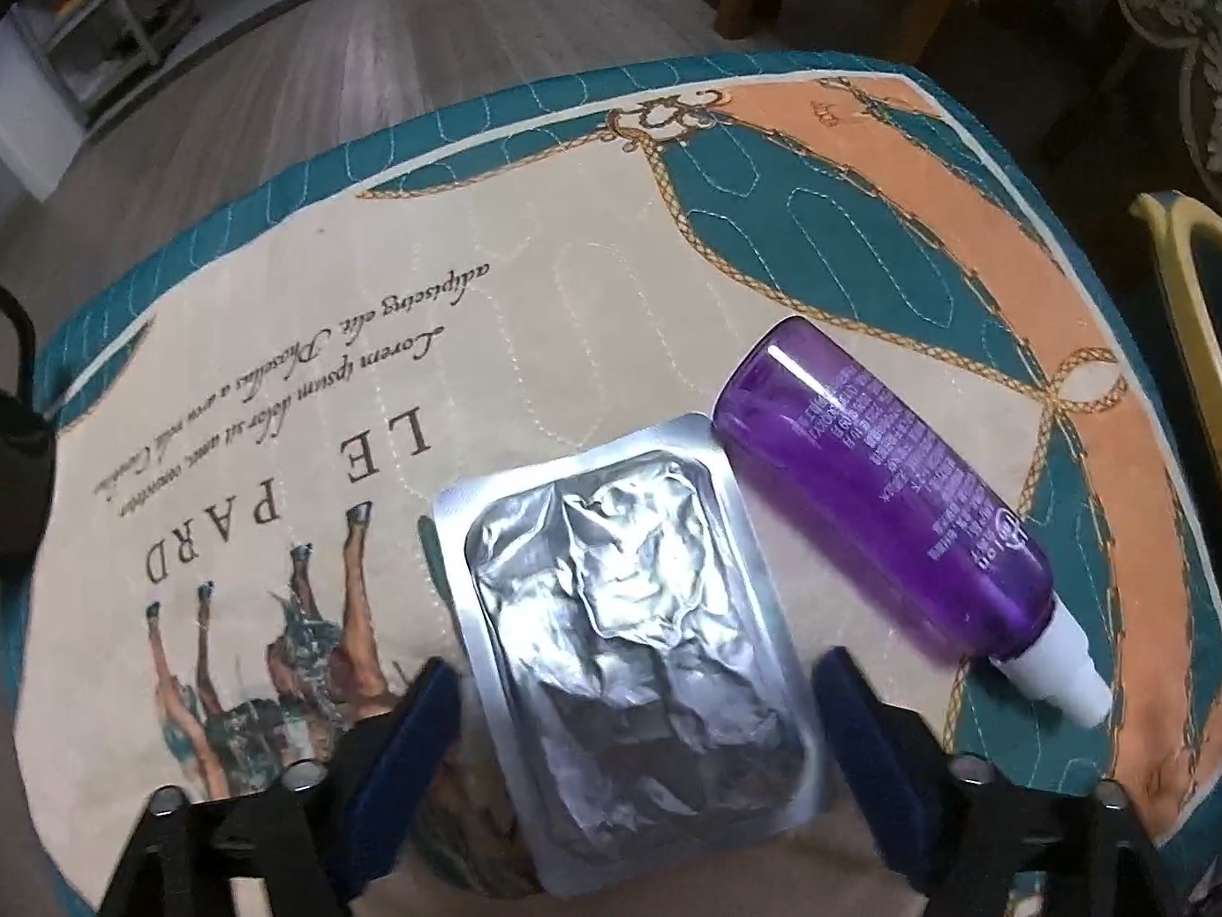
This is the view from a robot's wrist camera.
The silver foil blister pack at <641, 685> has a width of 7 centimeters.
Measured from the camera, the silver foil blister pack at <641, 685> is 11 centimeters away.
The camera sees the purple spray bottle at <823, 429> at a depth of 10 centimeters.
